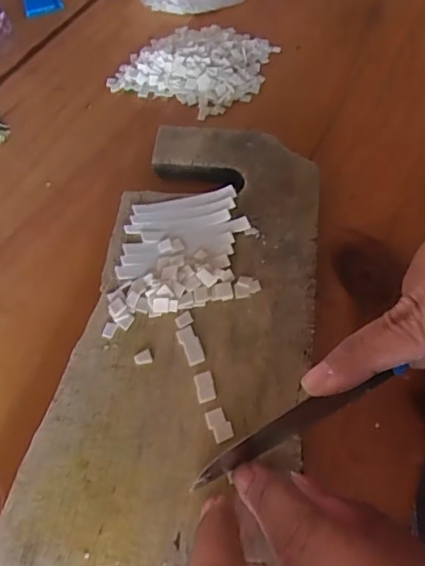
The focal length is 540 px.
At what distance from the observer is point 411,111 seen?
322mm

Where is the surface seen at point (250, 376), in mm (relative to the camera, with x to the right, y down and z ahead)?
(15, 38, 219)

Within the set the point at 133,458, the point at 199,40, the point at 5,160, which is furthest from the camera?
the point at 199,40

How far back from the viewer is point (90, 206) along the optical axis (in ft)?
0.939

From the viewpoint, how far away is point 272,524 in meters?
0.162

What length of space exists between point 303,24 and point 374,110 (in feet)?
0.296

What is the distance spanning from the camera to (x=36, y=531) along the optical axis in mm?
189

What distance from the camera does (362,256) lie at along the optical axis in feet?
0.859

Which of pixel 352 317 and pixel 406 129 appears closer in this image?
pixel 352 317

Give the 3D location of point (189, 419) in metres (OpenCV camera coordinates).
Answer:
(-0.009, 0.053, 0.210)

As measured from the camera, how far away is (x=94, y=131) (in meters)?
0.312

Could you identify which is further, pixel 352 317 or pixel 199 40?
pixel 199 40

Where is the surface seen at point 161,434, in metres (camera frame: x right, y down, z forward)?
(-0.020, 0.058, 0.208)

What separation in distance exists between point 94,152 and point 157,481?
0.187 metres

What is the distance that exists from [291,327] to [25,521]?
0.124 meters

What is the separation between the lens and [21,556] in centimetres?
18.4

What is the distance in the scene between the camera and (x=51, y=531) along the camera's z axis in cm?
18.9

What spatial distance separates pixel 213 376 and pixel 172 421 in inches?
0.94

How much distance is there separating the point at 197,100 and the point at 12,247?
0.142 meters

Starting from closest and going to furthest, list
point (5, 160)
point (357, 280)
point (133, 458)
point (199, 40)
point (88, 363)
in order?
1. point (133, 458)
2. point (88, 363)
3. point (357, 280)
4. point (5, 160)
5. point (199, 40)

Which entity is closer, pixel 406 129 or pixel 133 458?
pixel 133 458

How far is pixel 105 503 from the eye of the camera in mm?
194

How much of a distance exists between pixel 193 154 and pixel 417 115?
0.472ft
